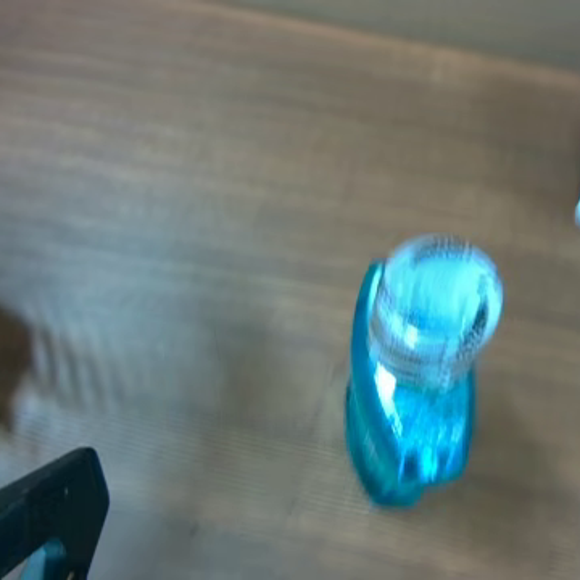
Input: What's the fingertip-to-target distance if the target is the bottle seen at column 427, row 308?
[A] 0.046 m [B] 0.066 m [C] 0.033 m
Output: [A]
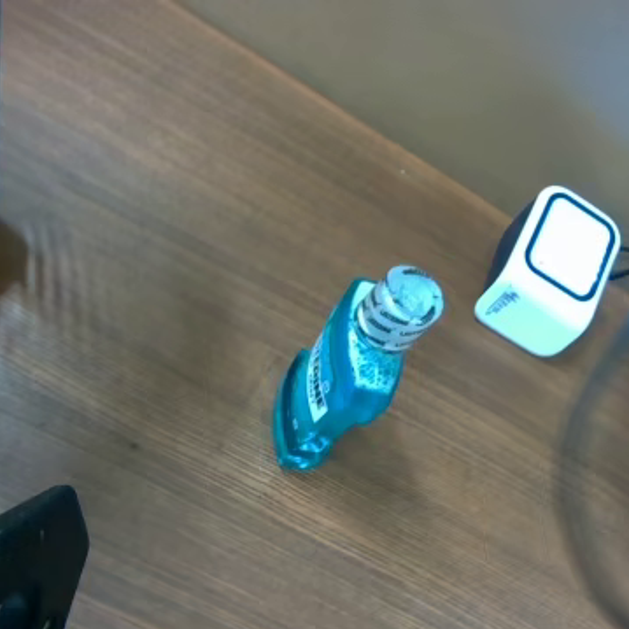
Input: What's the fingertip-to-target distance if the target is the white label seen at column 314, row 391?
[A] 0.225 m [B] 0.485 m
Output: [A]
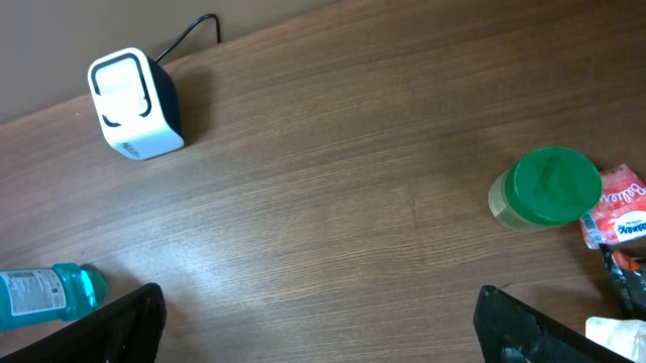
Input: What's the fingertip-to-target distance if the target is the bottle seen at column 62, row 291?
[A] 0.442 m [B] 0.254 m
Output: [A]
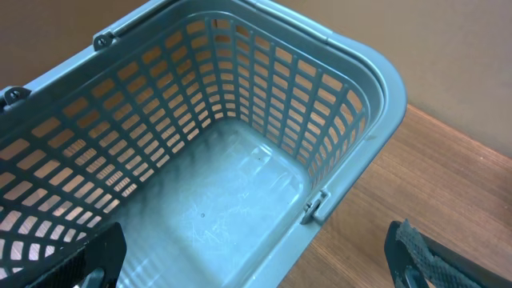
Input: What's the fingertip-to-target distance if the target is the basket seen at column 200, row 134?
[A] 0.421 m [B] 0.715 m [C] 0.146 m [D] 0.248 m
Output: [A]
